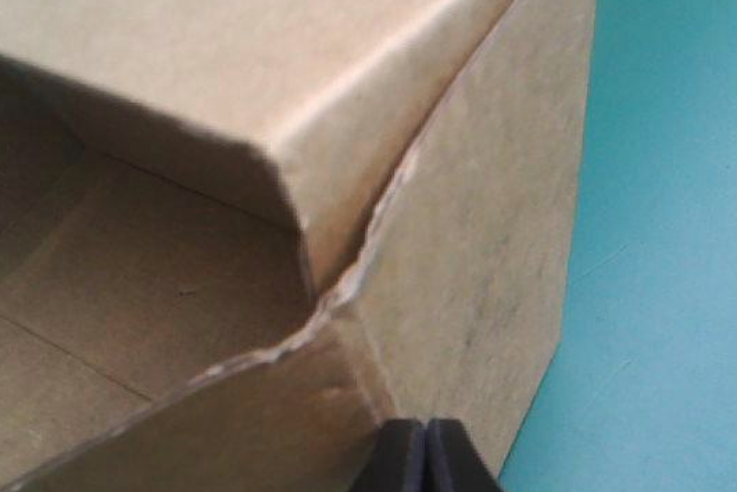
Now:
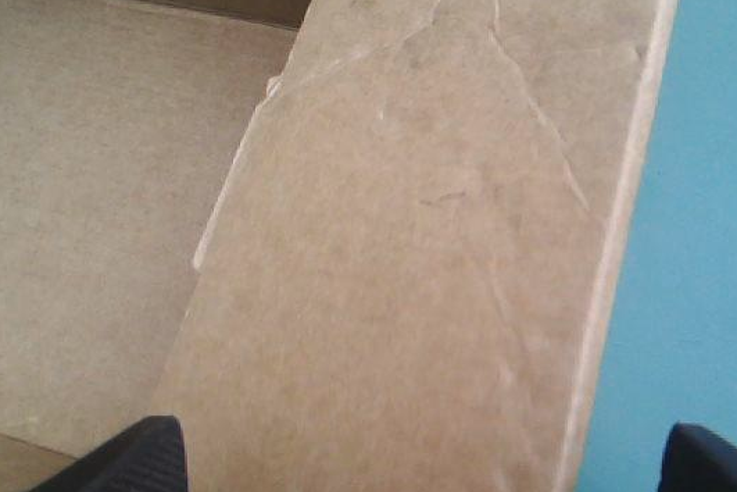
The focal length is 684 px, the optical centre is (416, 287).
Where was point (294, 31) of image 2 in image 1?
[432, 56]
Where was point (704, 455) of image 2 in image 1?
on the gripper
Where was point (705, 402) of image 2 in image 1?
out of view
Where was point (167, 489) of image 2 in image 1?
on the gripper
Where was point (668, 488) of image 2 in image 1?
on the gripper
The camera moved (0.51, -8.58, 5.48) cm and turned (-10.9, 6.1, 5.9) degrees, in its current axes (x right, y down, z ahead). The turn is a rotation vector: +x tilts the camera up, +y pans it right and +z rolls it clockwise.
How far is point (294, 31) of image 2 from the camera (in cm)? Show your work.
Match in image 1: (432, 56)
Lens distortion: small
Corrected for the turn = (432, 56) rotated by (10.9, -6.1, -5.9) degrees = (324, -99)
Disparity in y = -99 − 31 = -130 px
Pixels from centre = -99 − 287 = -386 px
Depth = (focal length × move down − pixels from centre × move ahead) ÷ disparity = (684 × (-8.58) − (-386) × 5.48) ÷ (-130) = (-5868.72 − (-2115.28)) ÷ (-130) = -3753.44 ÷ (-130) = 28.9 cm
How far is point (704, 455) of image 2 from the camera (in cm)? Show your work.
Match in image 1: it moves with the camera, so can't triangulate
Depth by eye ≈ 10.6 cm
